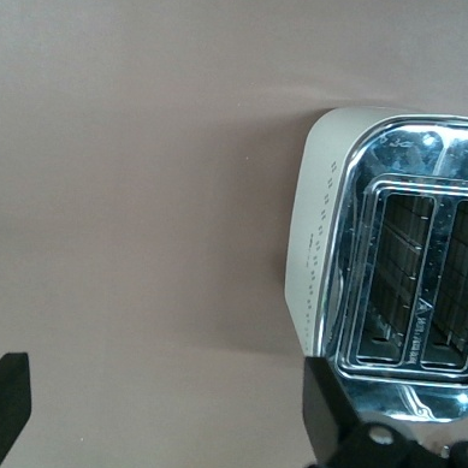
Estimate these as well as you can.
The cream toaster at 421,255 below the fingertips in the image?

No.

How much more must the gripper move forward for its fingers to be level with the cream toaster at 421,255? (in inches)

I'd say 7.4 inches.

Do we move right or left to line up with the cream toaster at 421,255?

For the cream toaster at 421,255, it's right.

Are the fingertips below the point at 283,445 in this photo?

No.

